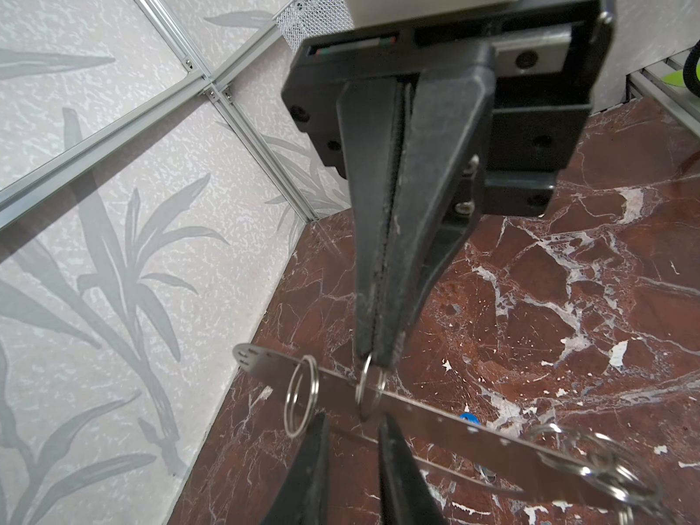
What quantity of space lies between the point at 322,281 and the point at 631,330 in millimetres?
453

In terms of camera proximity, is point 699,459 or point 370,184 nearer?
point 370,184

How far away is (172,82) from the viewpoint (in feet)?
1.992

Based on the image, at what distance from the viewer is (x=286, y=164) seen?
0.785m

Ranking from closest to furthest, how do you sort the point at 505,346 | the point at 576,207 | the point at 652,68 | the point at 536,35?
the point at 536,35
the point at 505,346
the point at 576,207
the point at 652,68

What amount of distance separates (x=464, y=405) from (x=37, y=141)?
648 millimetres

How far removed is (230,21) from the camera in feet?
1.922

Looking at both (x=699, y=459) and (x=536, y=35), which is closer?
(x=536, y=35)

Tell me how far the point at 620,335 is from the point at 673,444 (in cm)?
8.7

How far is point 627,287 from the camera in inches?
11.76

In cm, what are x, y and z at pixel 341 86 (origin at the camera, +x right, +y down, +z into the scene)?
(-0.3, -5.6, 10.0)

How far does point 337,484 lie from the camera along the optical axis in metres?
0.328

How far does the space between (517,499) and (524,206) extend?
248mm

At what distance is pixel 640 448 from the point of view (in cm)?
22.4

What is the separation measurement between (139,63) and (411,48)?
687 mm

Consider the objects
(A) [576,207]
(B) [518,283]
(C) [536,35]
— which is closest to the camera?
(C) [536,35]

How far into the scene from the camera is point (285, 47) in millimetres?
594

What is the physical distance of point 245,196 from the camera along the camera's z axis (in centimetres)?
71.2

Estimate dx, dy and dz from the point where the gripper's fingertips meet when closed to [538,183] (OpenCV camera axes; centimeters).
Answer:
(7.4, -8.0, 2.1)

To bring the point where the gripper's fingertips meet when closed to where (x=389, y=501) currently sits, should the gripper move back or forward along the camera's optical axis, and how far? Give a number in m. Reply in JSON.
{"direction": "back", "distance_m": 0.027}

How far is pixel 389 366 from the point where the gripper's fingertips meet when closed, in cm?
2.8

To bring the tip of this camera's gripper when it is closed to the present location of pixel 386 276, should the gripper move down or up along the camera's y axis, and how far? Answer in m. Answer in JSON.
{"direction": "up", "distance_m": 0.047}

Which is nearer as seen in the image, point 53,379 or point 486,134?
point 486,134

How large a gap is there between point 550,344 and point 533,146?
26.7 centimetres

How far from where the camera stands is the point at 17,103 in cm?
41.2

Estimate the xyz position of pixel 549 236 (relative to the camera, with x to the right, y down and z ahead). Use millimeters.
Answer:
(263, -32, 384)

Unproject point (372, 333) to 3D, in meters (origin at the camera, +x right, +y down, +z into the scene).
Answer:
(0.006, 0.019, 0.082)
